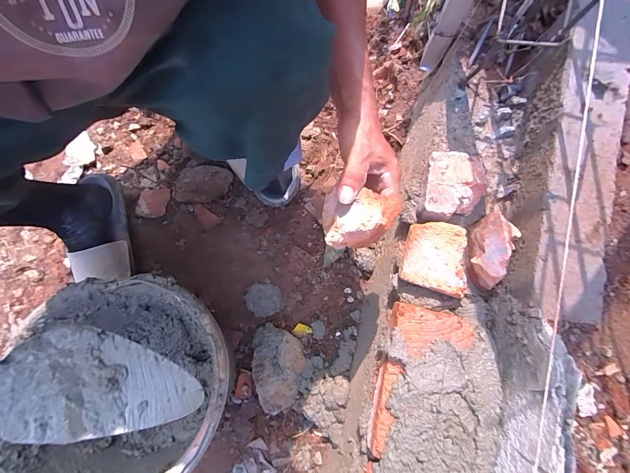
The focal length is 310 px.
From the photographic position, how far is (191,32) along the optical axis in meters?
0.208

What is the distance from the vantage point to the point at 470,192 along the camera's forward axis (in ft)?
1.264

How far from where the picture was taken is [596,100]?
38.4cm

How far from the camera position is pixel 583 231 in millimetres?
354

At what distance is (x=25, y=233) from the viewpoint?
0.623 meters

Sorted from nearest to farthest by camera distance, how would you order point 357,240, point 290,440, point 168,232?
point 357,240, point 290,440, point 168,232

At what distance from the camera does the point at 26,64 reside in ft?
0.598

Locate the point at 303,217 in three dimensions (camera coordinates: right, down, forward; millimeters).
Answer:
(-22, -37, 593)

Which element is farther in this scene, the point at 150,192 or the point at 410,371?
the point at 150,192

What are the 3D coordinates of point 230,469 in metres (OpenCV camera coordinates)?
(-0.141, 0.390, 0.518)

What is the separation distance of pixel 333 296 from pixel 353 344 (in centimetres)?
8.9

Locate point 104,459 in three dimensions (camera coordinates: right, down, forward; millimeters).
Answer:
(-279, 294, 409)

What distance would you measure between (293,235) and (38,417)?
41.5 centimetres

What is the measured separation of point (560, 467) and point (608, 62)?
452 millimetres

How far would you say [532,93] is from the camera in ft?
1.485

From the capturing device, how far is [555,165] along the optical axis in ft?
1.204

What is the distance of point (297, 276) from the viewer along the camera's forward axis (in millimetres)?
576

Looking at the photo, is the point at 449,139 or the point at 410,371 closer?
the point at 410,371

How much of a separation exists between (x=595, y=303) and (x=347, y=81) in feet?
1.202

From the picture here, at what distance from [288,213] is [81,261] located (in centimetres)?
37.3

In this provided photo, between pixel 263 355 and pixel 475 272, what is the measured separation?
351 mm

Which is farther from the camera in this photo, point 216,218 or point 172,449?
point 216,218

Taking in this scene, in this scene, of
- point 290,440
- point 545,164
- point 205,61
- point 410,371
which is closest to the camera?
point 205,61
